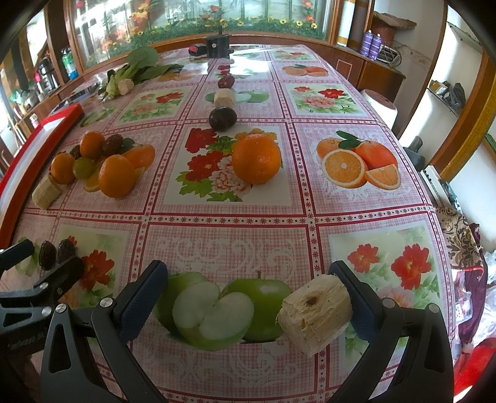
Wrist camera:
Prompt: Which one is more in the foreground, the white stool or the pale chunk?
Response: The pale chunk is nearer the lens.

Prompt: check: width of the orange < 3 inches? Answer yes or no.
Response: Yes

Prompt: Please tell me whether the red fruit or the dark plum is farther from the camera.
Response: The red fruit is more distant.

